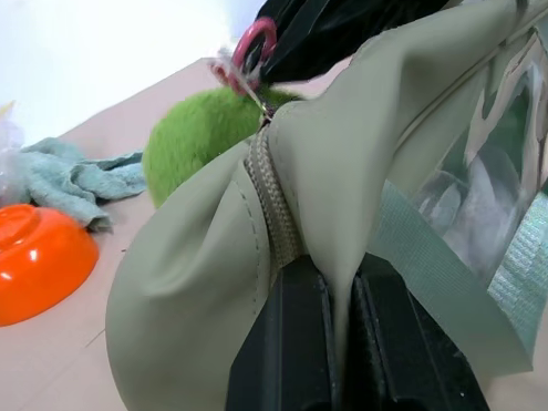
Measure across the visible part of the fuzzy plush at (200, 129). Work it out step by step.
Real span: about 4.1 cm
Edges: (144, 173), (242, 97)
Span in pixels = sqrt((242 - 144)^2 + (173 - 97)^2) = 124 px
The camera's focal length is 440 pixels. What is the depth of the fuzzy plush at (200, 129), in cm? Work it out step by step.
Depth = focal length * real span / span in pixels = 440 * 4.1 / 124 = 14.5 cm
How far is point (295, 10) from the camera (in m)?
0.130
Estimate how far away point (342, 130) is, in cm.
9.0
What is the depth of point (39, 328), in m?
0.307
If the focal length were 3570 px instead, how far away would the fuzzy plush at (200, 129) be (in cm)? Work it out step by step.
Depth = focal length * real span / span in pixels = 3570 * 4.1 / 124 = 118.0 cm
